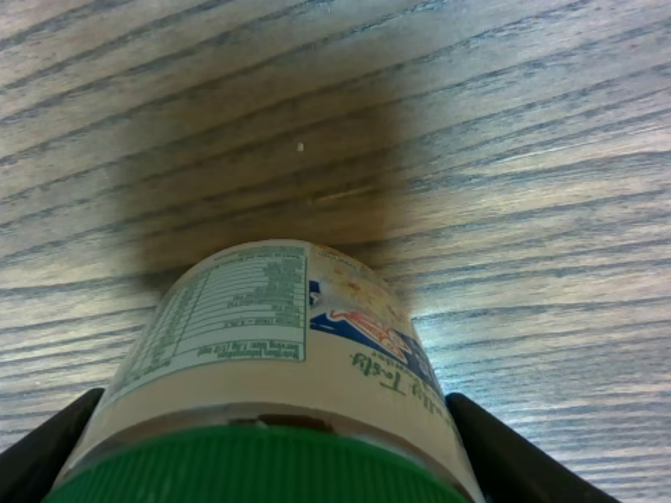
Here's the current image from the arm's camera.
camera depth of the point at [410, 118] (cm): 10.1
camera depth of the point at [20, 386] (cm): 12.4
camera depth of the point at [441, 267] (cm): 11.5
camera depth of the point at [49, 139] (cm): 9.8
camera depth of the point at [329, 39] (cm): 9.4
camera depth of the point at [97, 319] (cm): 11.6
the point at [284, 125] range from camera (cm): 10.0
